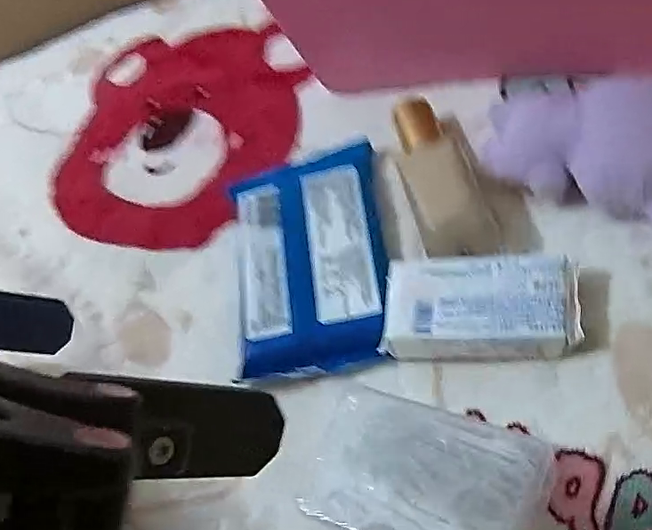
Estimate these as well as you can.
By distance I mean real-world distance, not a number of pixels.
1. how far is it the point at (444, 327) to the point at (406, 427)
1.9 inches
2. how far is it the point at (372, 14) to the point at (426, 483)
9.8 inches
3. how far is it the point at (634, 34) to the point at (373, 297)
7.7 inches
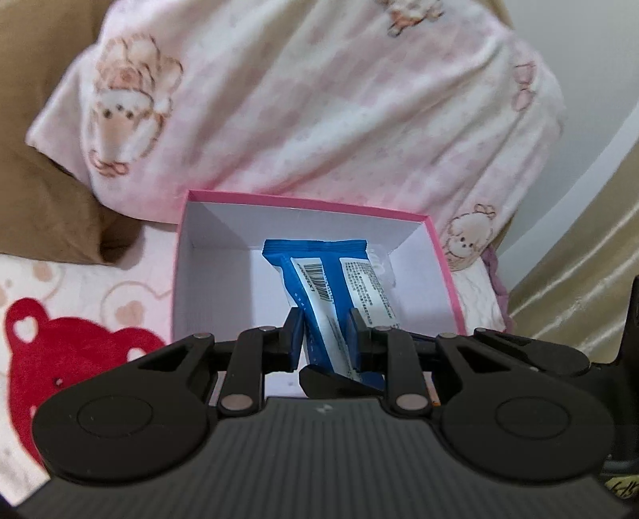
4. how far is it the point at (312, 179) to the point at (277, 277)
5.1 inches
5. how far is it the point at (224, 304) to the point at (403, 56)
13.2 inches
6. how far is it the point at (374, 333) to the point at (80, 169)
12.6 inches
